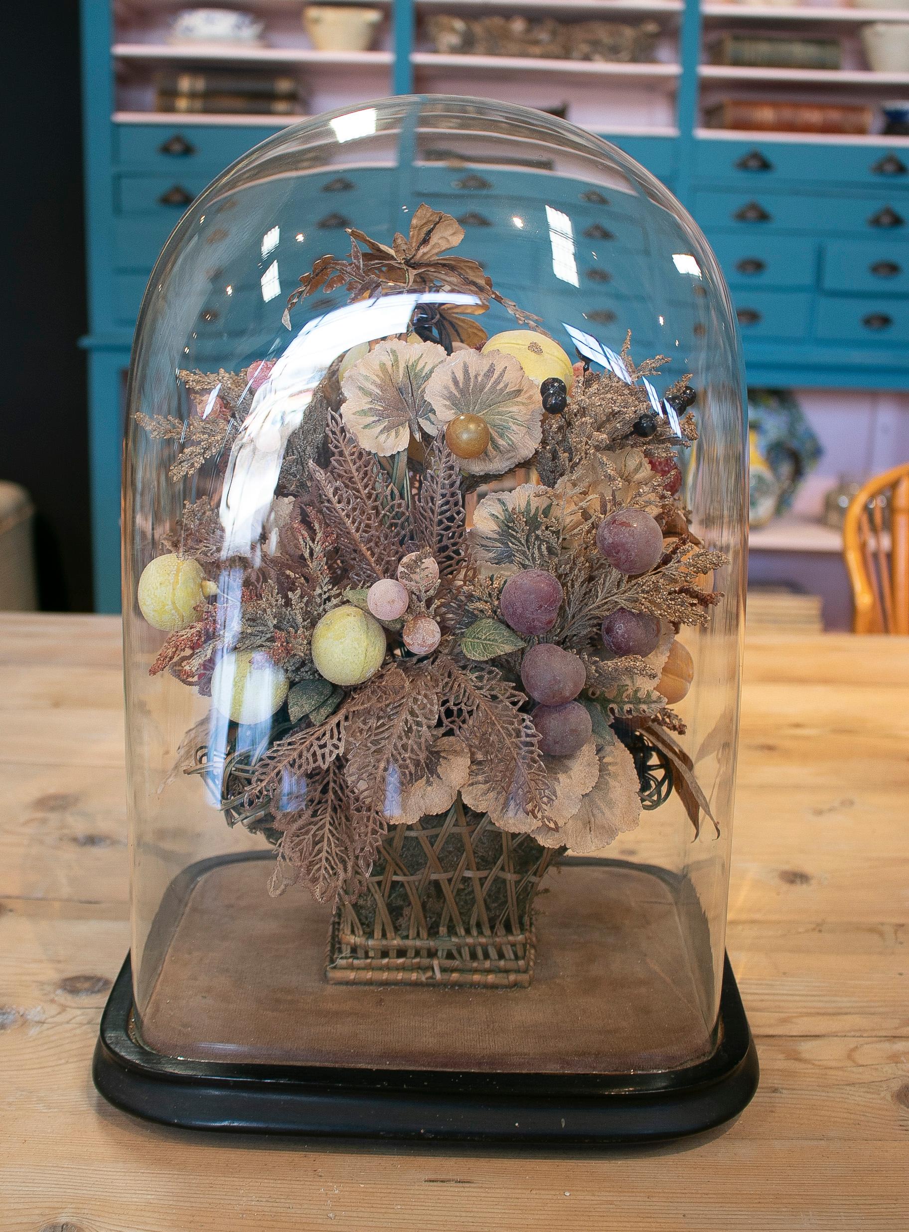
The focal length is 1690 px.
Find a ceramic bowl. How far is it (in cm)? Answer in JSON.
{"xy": [216, 26], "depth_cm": 266.0}
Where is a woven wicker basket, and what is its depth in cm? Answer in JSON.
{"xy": [442, 908], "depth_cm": 84.2}
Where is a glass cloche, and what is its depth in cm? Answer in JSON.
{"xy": [429, 643], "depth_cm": 75.6}
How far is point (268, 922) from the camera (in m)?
0.895
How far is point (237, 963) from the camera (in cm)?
85.6
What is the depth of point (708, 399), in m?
0.884
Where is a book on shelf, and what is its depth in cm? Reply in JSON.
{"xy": [789, 116], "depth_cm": 269.6}
